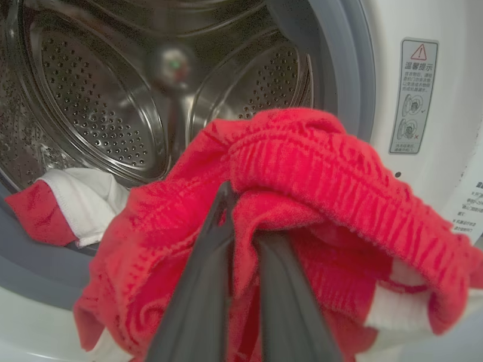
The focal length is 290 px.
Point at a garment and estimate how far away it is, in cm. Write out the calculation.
Pixel: (65, 208)
Endpoints: (28, 234), (115, 180)
Span in pixels = sqrt((115 - 28)^2 + (234 - 180)^2) = 102 px
True span ≈ 9.5 cm
Distance from the camera = focal length * true span / span in pixels = 290 * 9.5 / 102 = 27.0 cm
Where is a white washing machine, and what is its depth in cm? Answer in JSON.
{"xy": [440, 29], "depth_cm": 18.4}
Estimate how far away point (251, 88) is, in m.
0.513
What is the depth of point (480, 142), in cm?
20.7
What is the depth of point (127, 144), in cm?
57.1
